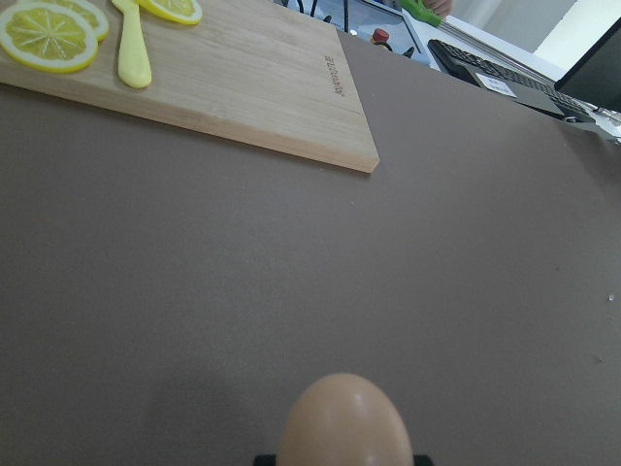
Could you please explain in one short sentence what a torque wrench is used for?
It tightens bolts or nuts to a set torque.
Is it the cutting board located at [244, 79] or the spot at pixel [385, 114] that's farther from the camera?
spot at pixel [385, 114]
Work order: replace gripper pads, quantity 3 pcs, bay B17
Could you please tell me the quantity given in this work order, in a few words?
3 pcs
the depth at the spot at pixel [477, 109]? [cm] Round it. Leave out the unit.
61
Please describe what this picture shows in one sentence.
A wooden cutting board with yellow citrus slices and a yellow utensil handle lies on a dark brownish-grey table, with a rounded orange-tan tip at the bottom edge and a keyboard and other equipment in the background.
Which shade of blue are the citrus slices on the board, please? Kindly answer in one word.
Yellow
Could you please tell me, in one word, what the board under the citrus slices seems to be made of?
Wood
